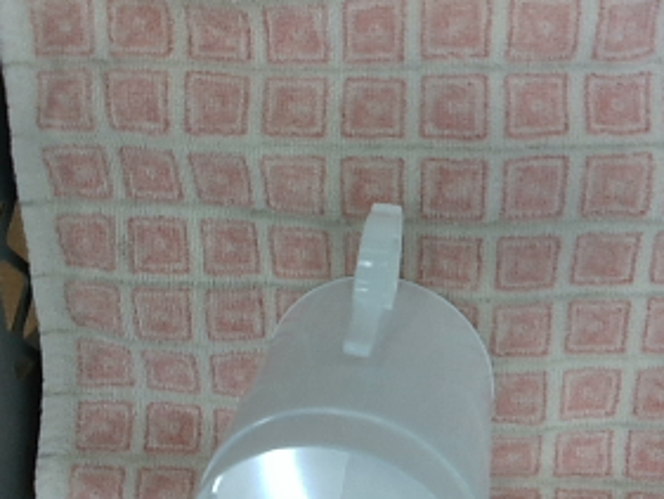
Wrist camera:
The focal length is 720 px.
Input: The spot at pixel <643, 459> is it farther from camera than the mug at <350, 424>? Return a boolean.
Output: true
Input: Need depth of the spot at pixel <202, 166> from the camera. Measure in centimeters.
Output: 21.0 centimeters
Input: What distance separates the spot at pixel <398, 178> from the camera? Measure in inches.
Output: 7.9 inches
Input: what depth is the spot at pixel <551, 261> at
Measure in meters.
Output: 0.208 meters
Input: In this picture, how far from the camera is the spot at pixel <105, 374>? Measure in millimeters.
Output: 240 millimeters
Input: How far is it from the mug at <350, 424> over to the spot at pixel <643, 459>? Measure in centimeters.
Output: 12.6 centimeters
